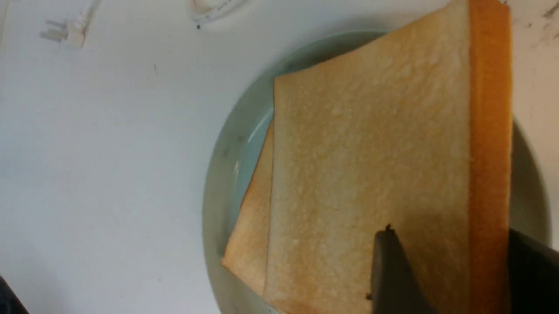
In camera coordinates, the spot at <351, 84> has a depth of 15.1 cm.
The estimated depth of the spot at <277, 186> from the camera is 19.3 cm.
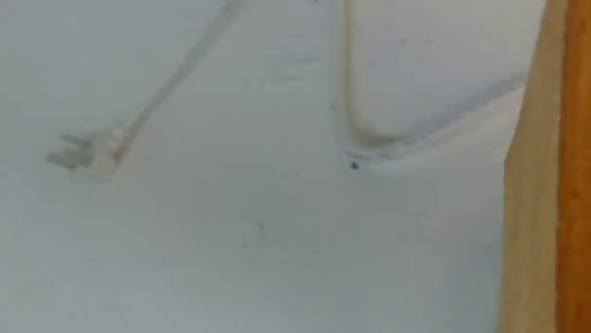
In camera coordinates, the spot at <90, 293> has a depth of 56.4 cm.
The estimated depth of the spot at <393, 60> from the camera is 43.0 cm.
